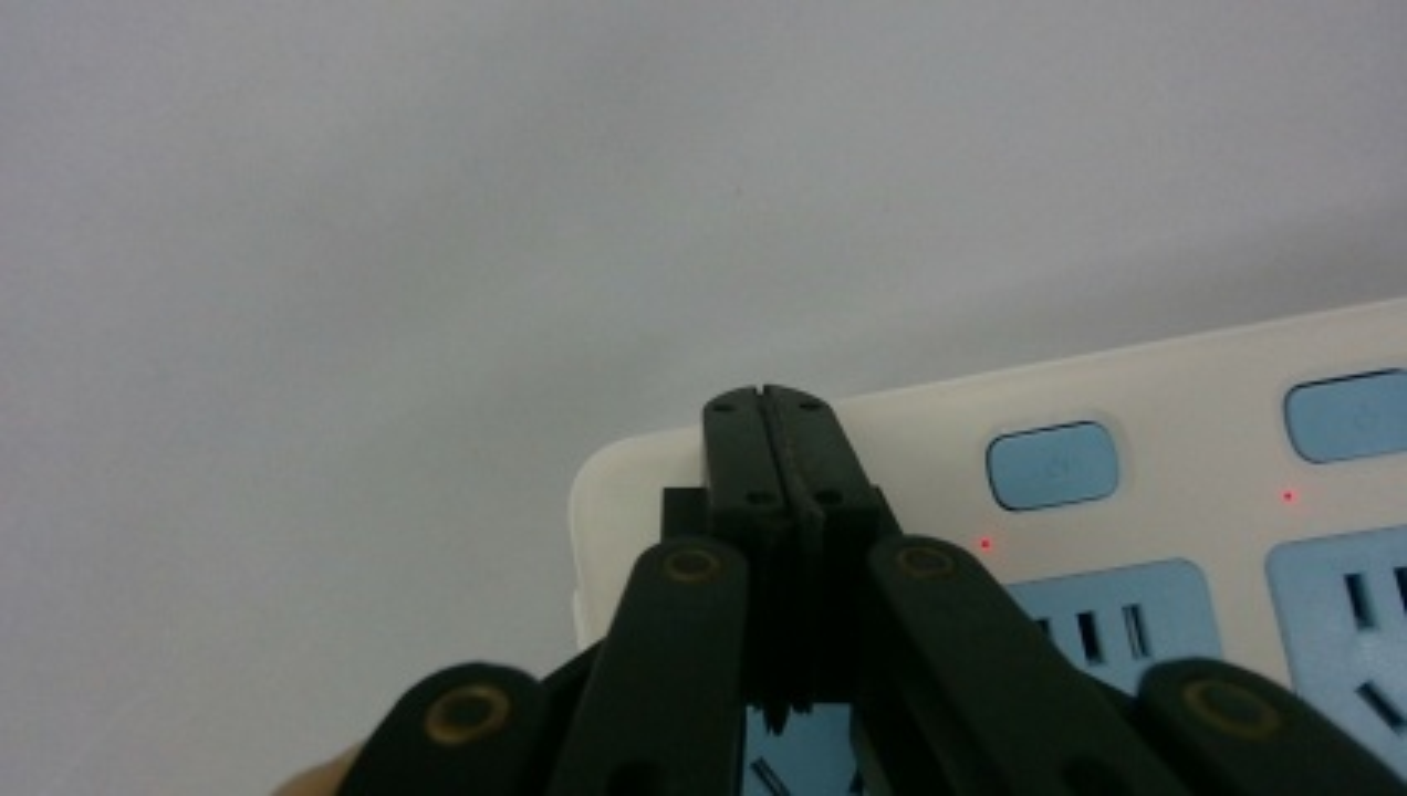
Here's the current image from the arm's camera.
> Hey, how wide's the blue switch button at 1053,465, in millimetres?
12 mm.
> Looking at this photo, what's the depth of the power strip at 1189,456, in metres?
0.103 m.
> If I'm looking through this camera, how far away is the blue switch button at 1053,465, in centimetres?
10.5 cm.
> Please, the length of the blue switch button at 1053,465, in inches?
0.7 in.
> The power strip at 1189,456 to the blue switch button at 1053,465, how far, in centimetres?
1.9 cm.
